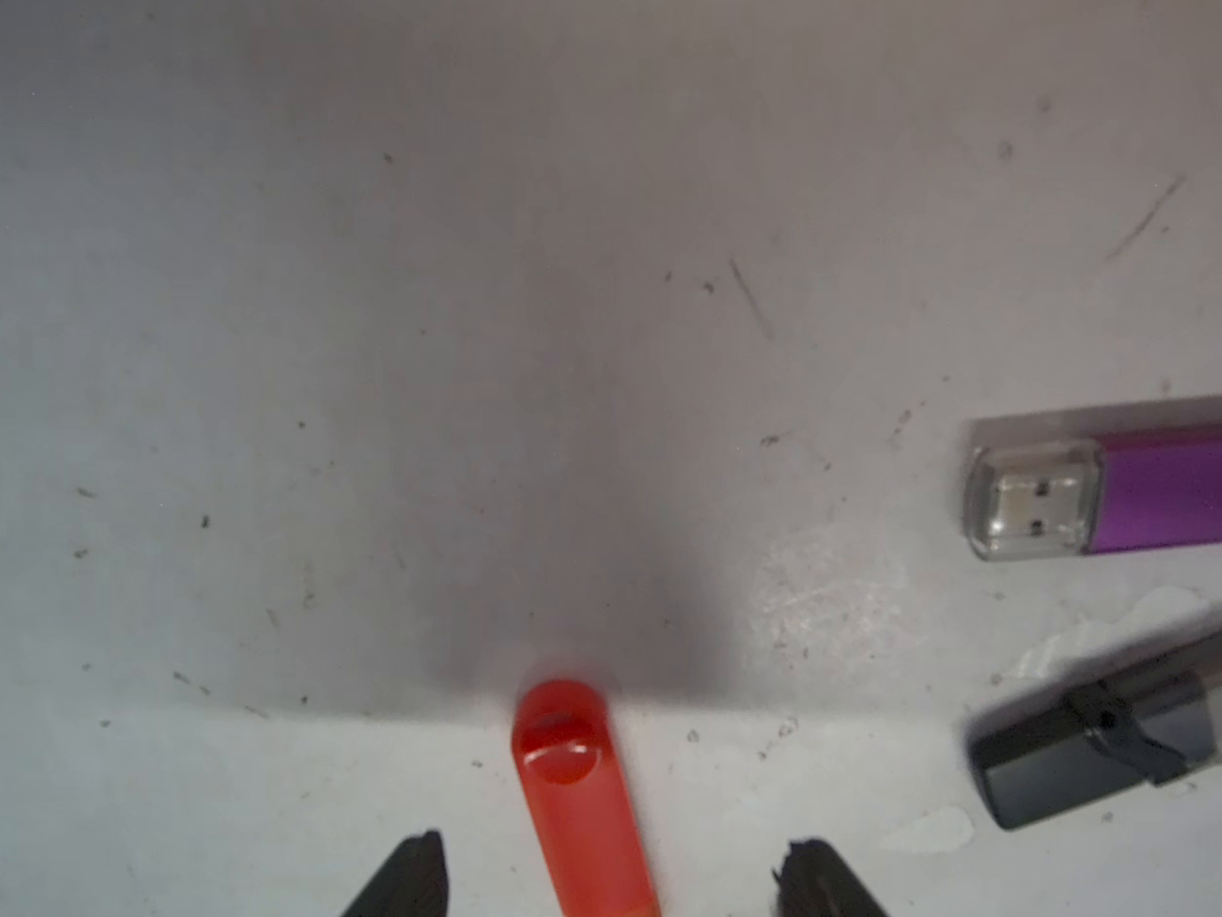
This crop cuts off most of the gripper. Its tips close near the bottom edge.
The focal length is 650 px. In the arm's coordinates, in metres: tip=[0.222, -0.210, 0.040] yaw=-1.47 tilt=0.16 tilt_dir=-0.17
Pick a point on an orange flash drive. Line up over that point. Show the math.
Orange flash drive: at (582, 831)
Where the gripper would land: (621, 784)
Offset right in the picture ≈ -0.007 m
Offset up in the picture ≈ -0.009 m
Picture right, in the arm's axes = (cos(yaw), sin(yaw)) = (cos(-1.47), sin(-1.47)) = (0.101, -0.995)
Picture up, in the arm's axes = (-sin(yaw), cos(yaw)) = (0.995, 0.101)
Move = offset right × picture right + offset up × picture up = -0.007 × (0.101, -0.995) + (-0.009) × (0.995, 0.101) = (-0.010, 0.006) m
Target = tip + move = (0.222, -0.210) + (-0.010, 0.006) = (0.212, -0.204) m
Distance to move = √((-0.010)² + 0.006²) = 0.012 m
Lined up to begin with (within 0.02 m)? 0.012 < 0.02, so yes
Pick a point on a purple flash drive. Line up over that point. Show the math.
Purple flash drive: at (1166, 487)
Where the gripper would land: (621, 784)
Offset right in the picture ≈ 0.080 m
Offset up in the picture ≈ 0.050 m
Picture right, in the arm's axes = (cos(yaw), sin(yaw)) = (cos(-1.47), sin(-1.47)) = (0.101, -0.995)
Picture up, in the arm's axes = (-sin(yaw), cos(yaw)) = (0.995, 0.101)
Move = offset right × picture right + offset up × picture up = 0.080 × (0.101, -0.995) + 0.050 × (0.995, 0.101) = (0.058, -0.075) m
Target = tip + move = (0.222, -0.210) + (0.058, -0.075) = (0.280, -0.285) m
Distance to move = √(0.058² + (-0.075)²) = 0.095 m
Lined up to begin with (within 0.02 m)? 0.095 ≥ 0.02, so no
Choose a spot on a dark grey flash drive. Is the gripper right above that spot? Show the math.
Dark grey flash drive: at (1137, 729)
Where the gripper would land: (621, 784)
Offset right in the picture ≈ 0.086 m
Offset up in the picture ≈ 0.010 m
Picture right, in the arm's axes = (cos(yaw), sin(yaw)) = (cos(-1.47), sin(-1.47)) = (0.101, -0.995)
Picture up, in the arm's axes = (-sin(yaw), cos(yaw)) = (0.995, 0.101)
Move = offset right × picture right + offset up × picture up = 0.086 × (0.101, -0.995) + 0.010 × (0.995, 0.101) = (0.019, -0.085) m
Target = tip + move = (0.222, -0.210) + (0.019, -0.085) = (0.241, -0.295) m
Distance to move = √(0.019² + (-0.085)²) = 0.087 m
Lined up (within 0.02 m)? 0.087 ≥ 0.02, so no
